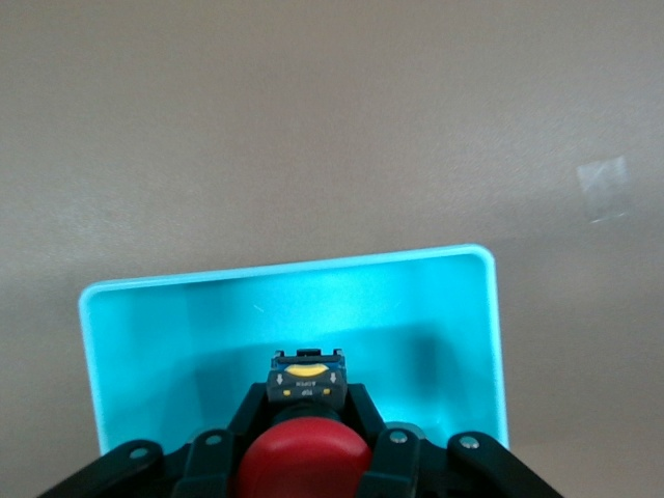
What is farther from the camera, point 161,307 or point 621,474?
point 621,474

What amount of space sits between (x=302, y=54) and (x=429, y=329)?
0.496 ft

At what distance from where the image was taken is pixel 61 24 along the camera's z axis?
199 mm

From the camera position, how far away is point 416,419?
0.205 metres

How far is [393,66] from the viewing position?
0.199 meters

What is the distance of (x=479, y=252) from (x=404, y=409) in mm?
108

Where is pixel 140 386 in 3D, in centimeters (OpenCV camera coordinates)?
(-7.7, 5.3, 15.8)

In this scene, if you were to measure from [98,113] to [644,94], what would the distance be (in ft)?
0.898

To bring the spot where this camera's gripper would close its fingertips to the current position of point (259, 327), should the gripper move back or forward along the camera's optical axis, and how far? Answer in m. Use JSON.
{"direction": "forward", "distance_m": 0.039}

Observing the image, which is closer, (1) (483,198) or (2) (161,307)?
(2) (161,307)

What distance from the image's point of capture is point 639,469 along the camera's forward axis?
209 millimetres

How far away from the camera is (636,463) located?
0.209 metres

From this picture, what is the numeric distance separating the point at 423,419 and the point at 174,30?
0.233 metres

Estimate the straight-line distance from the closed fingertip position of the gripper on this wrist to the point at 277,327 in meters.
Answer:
0.050

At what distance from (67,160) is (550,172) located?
0.244 meters

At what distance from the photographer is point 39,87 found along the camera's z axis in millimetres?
200

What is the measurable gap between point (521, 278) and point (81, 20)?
0.840ft

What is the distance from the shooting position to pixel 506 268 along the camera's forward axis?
0.204m

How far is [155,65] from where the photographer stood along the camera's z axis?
7.85 inches

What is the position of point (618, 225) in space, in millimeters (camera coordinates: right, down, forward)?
(144, -14, 202)

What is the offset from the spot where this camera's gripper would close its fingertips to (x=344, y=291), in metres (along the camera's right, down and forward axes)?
(0.015, -0.043, 0.038)

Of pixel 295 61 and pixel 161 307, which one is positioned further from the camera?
pixel 295 61

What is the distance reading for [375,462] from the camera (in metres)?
0.100

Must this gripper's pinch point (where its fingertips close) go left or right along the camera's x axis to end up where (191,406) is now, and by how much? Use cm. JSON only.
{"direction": "left", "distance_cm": 6.0}

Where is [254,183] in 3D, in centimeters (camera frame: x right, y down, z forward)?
(-4.0, -3.5, 20.1)
